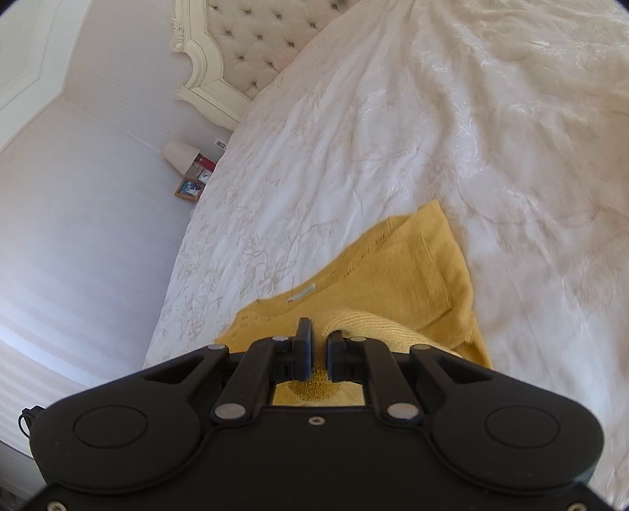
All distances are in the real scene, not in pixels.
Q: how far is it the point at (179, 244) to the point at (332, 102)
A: 147.7 cm.
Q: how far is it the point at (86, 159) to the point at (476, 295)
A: 206.3 cm.
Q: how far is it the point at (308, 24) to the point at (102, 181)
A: 148.7 cm.
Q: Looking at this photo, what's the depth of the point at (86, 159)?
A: 132.6 cm.
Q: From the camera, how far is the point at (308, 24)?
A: 108.2 cm.
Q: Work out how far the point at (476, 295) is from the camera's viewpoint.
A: 22.0 cm.
